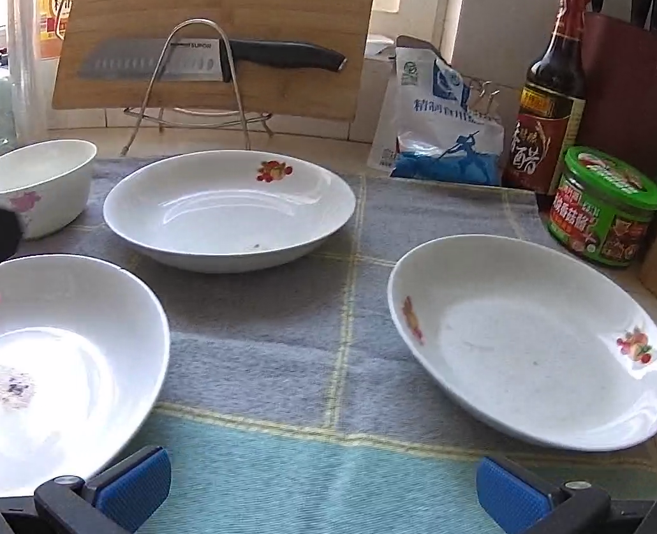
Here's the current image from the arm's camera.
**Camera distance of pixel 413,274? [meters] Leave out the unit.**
0.282

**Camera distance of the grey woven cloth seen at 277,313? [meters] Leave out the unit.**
0.280

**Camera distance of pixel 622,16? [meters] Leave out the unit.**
0.432

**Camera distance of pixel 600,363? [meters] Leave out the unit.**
0.260

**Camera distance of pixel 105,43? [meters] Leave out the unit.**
0.465

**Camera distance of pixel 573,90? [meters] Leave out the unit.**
0.408

